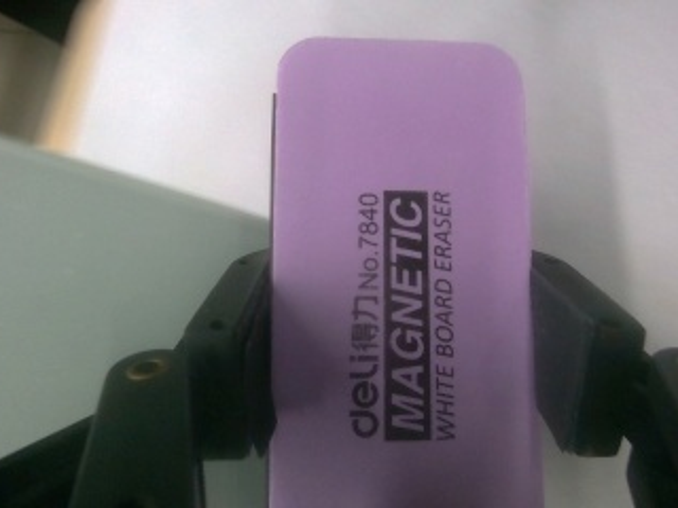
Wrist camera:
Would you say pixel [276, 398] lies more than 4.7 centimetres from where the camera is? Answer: yes
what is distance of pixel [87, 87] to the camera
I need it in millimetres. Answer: Depth: 353 millimetres.
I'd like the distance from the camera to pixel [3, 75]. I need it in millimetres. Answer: Close to 1746 millimetres.
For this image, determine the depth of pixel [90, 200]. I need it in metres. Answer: 0.092 metres.
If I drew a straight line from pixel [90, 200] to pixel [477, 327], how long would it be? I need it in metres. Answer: Just about 0.078 metres.
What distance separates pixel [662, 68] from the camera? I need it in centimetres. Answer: Roughly 14.0 centimetres.
